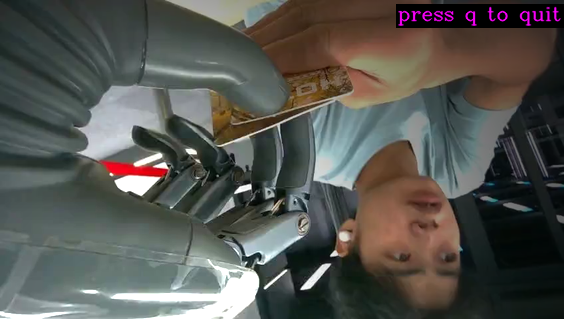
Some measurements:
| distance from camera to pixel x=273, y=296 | 3.98 m |
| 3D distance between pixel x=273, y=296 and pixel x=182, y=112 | 2.77 m |
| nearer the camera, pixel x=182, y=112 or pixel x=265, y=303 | Pixel x=182, y=112 |
